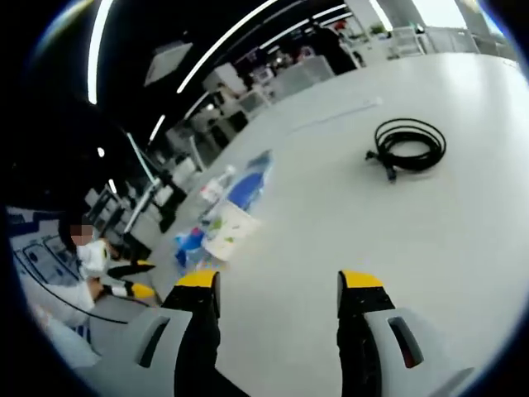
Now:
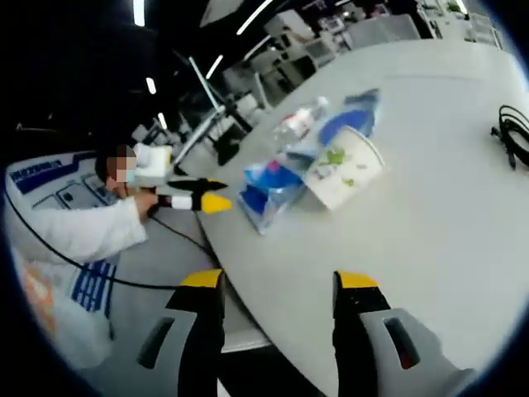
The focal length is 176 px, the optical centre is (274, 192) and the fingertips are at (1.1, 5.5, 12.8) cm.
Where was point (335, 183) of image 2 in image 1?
[219, 242]
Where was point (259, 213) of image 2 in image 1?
[185, 270]
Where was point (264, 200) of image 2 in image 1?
[185, 260]
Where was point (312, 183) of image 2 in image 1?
[205, 244]
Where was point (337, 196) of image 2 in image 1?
[225, 251]
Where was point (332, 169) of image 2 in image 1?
[216, 232]
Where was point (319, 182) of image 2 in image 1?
[208, 243]
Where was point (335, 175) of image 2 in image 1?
[218, 237]
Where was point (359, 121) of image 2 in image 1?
[252, 184]
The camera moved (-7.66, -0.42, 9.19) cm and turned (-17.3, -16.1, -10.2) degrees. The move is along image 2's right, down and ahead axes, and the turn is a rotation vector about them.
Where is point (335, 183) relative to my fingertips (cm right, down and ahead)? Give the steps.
In image 1: (219, 242)
Lens distortion: too large to triangulate
Depth ≈ 17.3 cm
Right of the camera ≈ 6.2 cm
Down from the camera ≈ -1.0 cm
Offset = (right, down, depth) − fingertips = (6.2, -1.0, 17.3) − (1.1, 5.5, 12.8) = (5.1, -6.5, 4.5) cm
Between the fingers? no
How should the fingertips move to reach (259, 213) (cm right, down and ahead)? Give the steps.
In image 1: (185, 270)
Lens distortion: too large to triangulate
Depth ≈ 28.2 cm
Right of the camera = (x − centre x) × depth ÷ focal length = (259 − 274) × 28.2 ÷ 176 = -2.4 cm
Down from the camera = (y − centre y) × depth ÷ focal length = (213 − 192) × 28.2 ÷ 176 = 3.4 cm
Offset = (right, down, depth) − fingertips = (-2.4, 3.4, 28.2) − (1.1, 5.5, 12.8) = (-3.5, -2.1, 15.4) cm
Between the fingers? no
